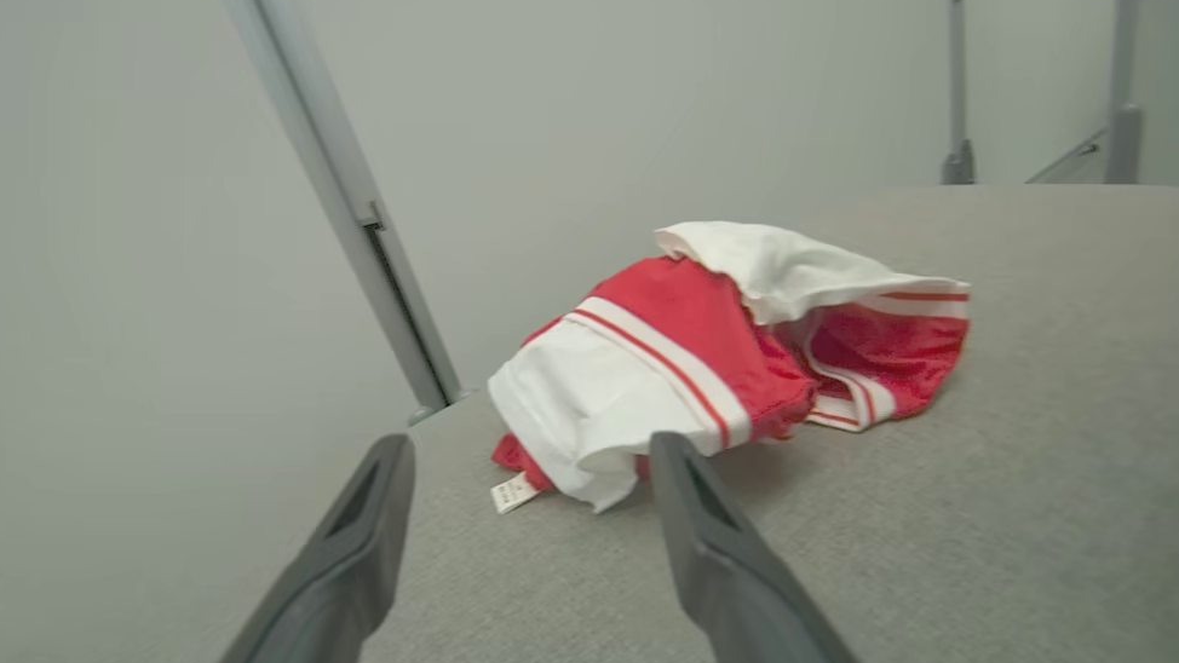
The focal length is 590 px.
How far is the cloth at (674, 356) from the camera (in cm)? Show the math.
Physical size: about 21.7 cm
Endpoints: (499, 411), (933, 277)
Apparent size = sqrt((933 - 499)^2 + (411 - 277)^2) = 454 px
Depth = focal length * physical size / apparent size = 590 * 21.7 / 454 = 28.2 cm
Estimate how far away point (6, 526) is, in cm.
61.3
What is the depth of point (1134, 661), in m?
0.169
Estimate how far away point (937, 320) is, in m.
0.289
